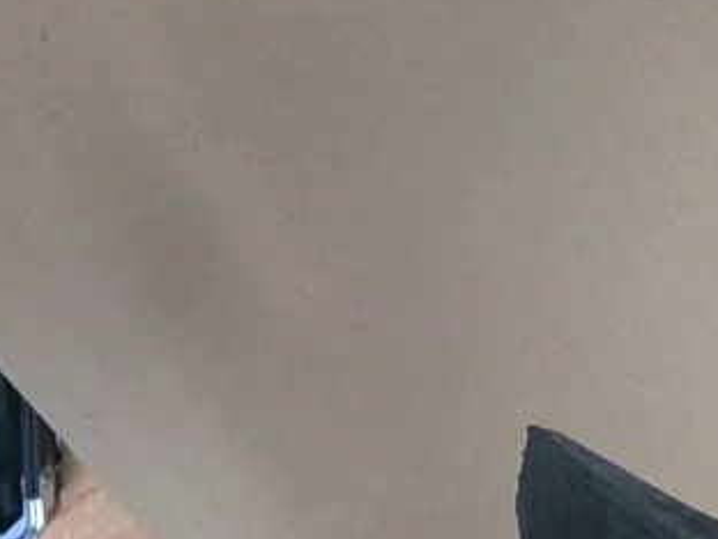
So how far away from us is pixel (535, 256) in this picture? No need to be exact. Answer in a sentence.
It's about 29 cm away.

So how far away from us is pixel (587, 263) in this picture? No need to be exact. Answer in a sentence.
It's about 29 cm away.

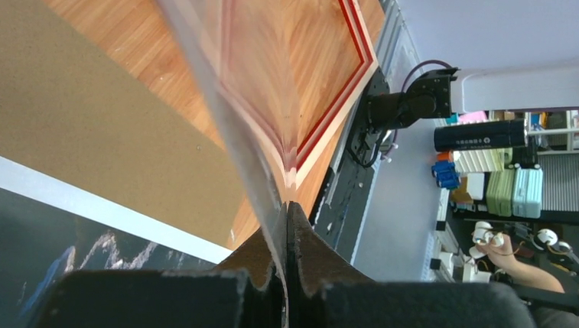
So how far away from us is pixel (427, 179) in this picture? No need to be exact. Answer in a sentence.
It's about 83 cm away.

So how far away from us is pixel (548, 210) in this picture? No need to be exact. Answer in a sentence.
It's about 345 cm away.

